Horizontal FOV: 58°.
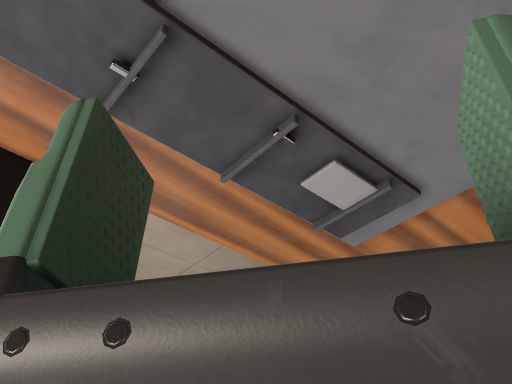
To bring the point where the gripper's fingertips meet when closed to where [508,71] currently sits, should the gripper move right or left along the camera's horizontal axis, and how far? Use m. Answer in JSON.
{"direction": "right", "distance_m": 0.043}

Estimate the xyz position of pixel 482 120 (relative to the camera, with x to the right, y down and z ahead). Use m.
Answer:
(0.053, -0.017, 0.106)

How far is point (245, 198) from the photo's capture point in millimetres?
548

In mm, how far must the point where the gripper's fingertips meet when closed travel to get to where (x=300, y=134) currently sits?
310

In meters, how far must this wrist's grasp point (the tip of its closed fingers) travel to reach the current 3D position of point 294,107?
0.29

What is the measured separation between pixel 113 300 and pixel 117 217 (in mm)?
56

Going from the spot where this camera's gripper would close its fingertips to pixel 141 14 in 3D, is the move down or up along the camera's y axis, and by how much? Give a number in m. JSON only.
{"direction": "up", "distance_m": 0.111}

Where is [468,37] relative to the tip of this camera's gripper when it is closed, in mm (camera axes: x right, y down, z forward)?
(41, -14, -24)

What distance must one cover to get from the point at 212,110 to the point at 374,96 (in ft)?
0.48

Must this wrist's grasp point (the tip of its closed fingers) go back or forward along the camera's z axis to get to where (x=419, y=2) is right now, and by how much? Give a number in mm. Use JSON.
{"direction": "forward", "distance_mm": 209}

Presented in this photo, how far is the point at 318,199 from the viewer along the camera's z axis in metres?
0.51

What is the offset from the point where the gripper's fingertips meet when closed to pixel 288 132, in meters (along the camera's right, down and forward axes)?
(0.022, -0.033, 0.288)

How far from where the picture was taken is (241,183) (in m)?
0.49

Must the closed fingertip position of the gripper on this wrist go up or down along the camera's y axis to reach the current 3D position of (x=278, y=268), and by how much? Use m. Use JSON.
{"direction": "down", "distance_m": 0.033}

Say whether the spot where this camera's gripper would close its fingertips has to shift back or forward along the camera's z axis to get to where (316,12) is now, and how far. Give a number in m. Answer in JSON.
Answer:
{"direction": "forward", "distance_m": 0.217}

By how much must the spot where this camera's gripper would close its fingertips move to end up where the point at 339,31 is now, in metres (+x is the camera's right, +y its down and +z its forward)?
(0.058, -0.104, 0.230)

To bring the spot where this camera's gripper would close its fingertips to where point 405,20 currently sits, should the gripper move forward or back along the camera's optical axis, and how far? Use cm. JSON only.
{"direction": "forward", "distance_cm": 22.1}

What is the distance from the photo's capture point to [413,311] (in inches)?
2.36

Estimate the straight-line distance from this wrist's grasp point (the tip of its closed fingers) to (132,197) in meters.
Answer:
0.05

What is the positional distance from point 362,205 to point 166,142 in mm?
221
